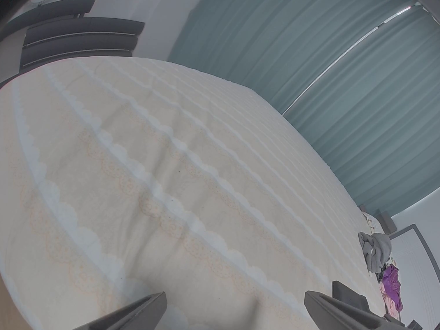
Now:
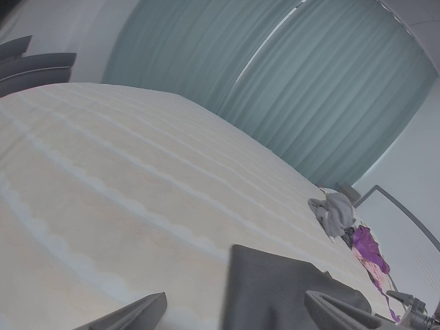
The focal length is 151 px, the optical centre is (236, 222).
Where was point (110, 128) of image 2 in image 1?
[249, 152]
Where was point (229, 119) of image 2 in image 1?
[294, 122]
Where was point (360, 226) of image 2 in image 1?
[391, 265]
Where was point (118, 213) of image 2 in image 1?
[293, 258]
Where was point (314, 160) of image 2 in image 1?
[364, 183]
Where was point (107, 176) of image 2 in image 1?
[277, 221]
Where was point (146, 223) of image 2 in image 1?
[306, 266]
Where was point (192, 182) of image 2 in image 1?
[312, 225]
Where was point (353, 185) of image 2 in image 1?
[392, 217]
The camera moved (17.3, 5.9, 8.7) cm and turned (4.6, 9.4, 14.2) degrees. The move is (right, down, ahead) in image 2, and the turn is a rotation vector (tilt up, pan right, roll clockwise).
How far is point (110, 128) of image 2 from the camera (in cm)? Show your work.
Same point in image 1: (249, 152)
Lens distortion: too large to triangulate
Estimated depth ≈ 19.2 cm
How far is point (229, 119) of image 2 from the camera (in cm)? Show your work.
Same point in image 1: (294, 122)
Lens distortion: too large to triangulate
Estimated depth ≈ 130.3 cm
